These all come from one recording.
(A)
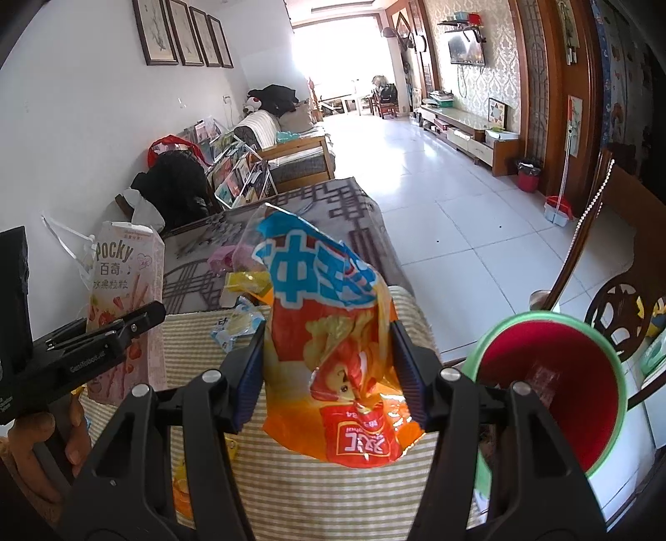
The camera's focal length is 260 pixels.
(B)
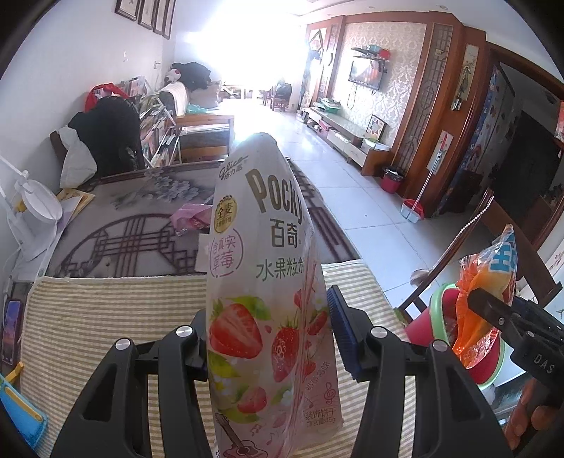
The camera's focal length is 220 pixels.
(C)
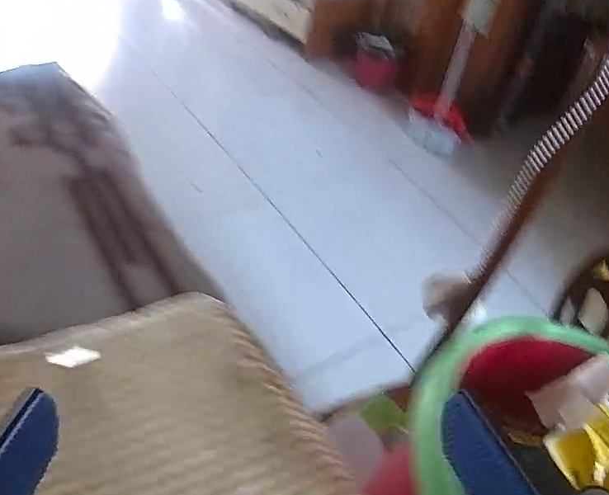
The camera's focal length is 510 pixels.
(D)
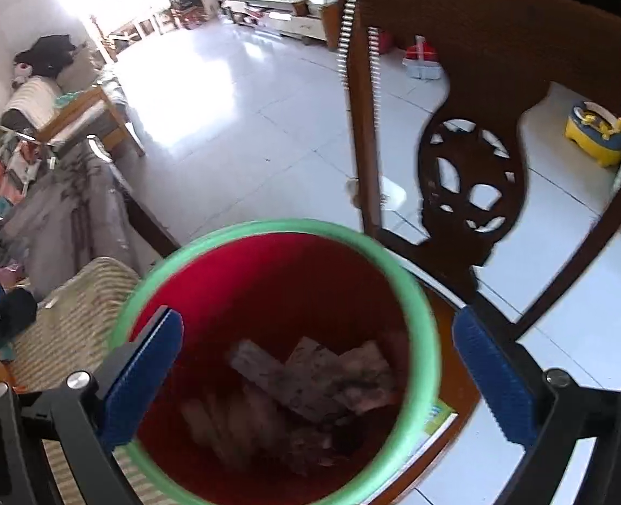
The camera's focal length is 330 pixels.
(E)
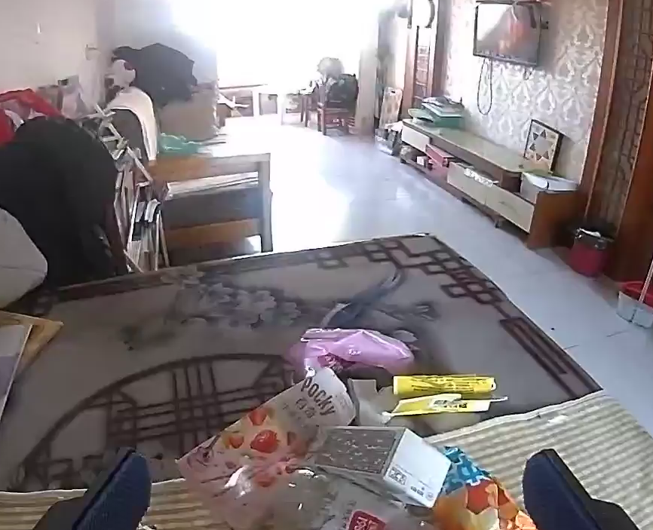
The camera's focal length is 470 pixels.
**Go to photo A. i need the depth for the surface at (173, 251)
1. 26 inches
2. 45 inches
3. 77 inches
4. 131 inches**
1

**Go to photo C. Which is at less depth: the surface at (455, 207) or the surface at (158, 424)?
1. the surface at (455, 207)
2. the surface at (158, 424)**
2

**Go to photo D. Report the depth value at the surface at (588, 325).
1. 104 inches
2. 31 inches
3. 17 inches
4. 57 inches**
2

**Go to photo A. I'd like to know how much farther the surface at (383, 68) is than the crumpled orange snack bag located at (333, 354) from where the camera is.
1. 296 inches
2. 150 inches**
2

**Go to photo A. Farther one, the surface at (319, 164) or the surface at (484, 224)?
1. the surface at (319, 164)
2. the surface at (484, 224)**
1

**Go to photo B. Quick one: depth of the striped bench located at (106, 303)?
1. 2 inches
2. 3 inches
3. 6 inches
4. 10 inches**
4

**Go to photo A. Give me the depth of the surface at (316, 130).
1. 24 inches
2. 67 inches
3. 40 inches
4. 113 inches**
4

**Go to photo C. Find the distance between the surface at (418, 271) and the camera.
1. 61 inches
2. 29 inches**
1

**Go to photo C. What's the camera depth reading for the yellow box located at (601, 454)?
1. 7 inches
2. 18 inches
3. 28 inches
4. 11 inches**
4

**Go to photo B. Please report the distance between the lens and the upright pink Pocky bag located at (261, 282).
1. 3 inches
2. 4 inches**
1

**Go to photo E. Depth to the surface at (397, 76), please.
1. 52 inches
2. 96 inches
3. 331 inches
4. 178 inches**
4

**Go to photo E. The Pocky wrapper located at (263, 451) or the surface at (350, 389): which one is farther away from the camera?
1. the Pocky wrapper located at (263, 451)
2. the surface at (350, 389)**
2

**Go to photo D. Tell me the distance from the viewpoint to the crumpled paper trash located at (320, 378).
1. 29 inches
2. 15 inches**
2

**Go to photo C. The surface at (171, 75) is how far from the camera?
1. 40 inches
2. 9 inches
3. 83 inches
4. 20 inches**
3

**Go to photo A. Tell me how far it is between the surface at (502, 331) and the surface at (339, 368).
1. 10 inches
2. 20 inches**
1

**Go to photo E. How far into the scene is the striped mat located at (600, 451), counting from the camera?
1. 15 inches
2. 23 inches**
1

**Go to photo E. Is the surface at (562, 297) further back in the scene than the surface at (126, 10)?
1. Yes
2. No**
2

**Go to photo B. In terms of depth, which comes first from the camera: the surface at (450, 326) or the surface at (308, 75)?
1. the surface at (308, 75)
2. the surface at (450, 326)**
2

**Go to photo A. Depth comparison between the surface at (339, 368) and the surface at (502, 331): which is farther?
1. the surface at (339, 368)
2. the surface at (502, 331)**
2

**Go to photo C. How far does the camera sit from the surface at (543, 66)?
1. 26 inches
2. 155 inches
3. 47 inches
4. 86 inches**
4

